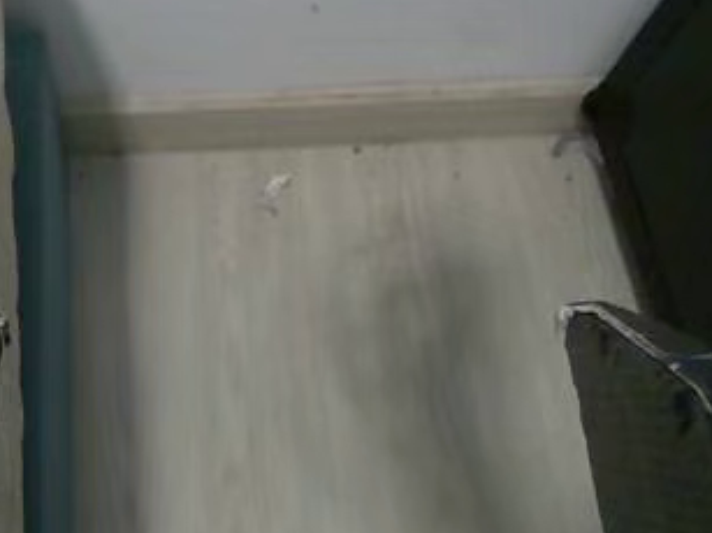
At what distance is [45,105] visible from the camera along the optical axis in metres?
0.693

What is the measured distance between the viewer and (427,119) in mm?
909

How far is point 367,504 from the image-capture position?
798 millimetres

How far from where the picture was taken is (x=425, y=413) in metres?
0.840

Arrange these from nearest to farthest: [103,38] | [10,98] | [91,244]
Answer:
[10,98] < [103,38] < [91,244]

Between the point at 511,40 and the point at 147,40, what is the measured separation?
309 mm

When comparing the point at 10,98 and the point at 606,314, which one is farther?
the point at 10,98

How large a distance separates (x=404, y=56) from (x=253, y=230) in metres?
0.205

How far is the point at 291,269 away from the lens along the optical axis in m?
0.867

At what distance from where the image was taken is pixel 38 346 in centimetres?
61.0

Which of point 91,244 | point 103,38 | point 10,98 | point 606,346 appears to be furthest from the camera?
point 91,244

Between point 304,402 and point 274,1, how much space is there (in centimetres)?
33.5

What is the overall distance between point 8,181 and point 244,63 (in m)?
0.304

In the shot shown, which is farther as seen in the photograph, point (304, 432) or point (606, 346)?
point (304, 432)

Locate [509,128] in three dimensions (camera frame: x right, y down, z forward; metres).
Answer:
(0.143, -0.131, 0.942)

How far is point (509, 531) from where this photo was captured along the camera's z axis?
810mm

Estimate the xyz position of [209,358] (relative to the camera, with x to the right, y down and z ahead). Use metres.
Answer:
(-0.128, 0.081, 0.823)

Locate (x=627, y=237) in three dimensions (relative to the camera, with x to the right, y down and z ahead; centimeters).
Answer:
(22.6, -2.4, 85.1)

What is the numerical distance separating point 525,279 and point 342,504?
0.887ft

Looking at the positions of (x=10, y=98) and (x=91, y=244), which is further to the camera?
(x=91, y=244)

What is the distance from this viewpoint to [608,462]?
10.9cm

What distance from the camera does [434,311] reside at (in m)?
0.878

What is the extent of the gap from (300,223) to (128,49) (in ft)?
0.755
